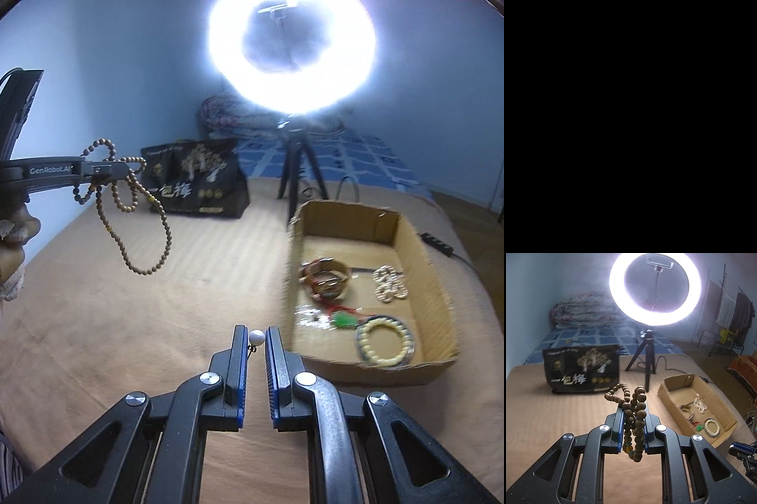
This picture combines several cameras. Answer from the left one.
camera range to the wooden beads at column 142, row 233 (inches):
17.7
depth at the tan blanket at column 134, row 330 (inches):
10.4
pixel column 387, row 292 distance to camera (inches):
10.8
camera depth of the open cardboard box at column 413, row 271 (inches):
10.7
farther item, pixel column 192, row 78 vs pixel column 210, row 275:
pixel column 192, row 78
